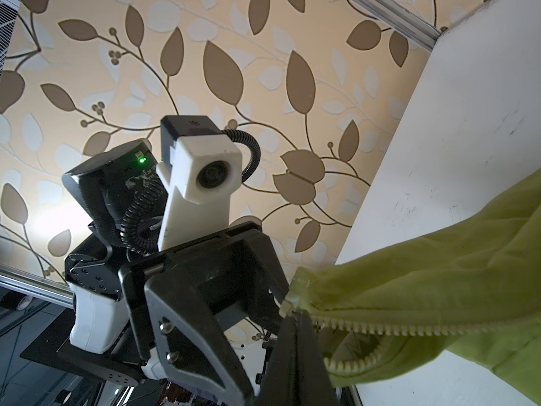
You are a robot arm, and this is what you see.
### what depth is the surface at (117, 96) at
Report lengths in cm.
about 62.5 cm

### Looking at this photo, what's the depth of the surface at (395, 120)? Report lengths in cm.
about 62.6 cm

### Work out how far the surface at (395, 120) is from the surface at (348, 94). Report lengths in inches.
about 6.3 in

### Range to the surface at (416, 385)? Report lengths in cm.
about 27.3 cm

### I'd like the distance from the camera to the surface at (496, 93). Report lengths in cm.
about 30.2 cm

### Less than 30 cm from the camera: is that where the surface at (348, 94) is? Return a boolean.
false

